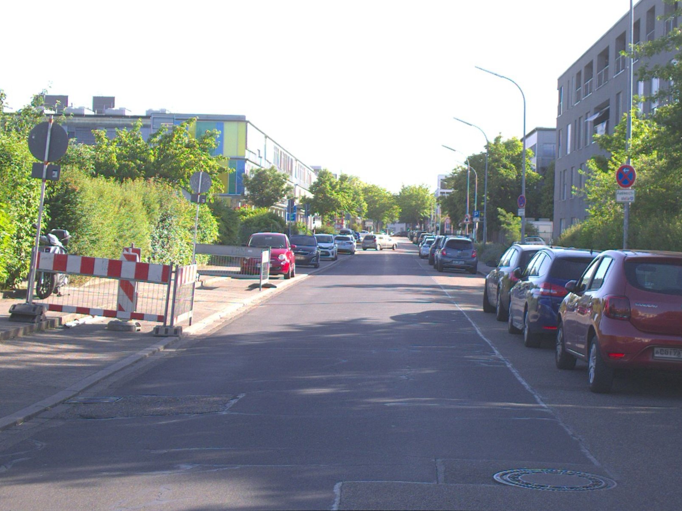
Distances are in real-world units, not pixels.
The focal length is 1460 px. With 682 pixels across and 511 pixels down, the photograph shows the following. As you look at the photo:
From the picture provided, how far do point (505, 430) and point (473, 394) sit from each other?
2.70 m

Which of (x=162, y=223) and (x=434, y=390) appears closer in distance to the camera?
(x=434, y=390)

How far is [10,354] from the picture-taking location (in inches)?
695

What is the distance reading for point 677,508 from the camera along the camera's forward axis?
338 inches

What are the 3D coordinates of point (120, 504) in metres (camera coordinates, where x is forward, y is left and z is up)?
(8.50, 1.28, -1.44)

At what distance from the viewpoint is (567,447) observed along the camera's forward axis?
1104cm

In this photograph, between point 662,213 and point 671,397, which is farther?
point 662,213

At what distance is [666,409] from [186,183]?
38101 mm

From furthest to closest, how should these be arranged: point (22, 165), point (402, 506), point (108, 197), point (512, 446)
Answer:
1. point (108, 197)
2. point (22, 165)
3. point (512, 446)
4. point (402, 506)

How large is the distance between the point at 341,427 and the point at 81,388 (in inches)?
162

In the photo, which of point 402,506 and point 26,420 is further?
point 26,420

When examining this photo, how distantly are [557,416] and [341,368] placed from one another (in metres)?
4.47

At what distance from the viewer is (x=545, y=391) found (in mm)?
15304

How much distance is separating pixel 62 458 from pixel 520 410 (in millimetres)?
4527

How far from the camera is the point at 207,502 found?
8.44 meters

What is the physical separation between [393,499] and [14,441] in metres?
3.90

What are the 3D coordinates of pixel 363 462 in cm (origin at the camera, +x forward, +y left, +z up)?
(1007, -16, -142)

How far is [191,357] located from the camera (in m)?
18.9

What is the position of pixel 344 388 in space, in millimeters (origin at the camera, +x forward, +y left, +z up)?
(14961, -34, -1349)

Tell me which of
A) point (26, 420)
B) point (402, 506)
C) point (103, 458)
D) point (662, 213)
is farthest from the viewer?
point (662, 213)

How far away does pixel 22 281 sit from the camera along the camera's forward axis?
90.3 feet

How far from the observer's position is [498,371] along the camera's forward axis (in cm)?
1720

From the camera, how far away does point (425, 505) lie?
8.36 m
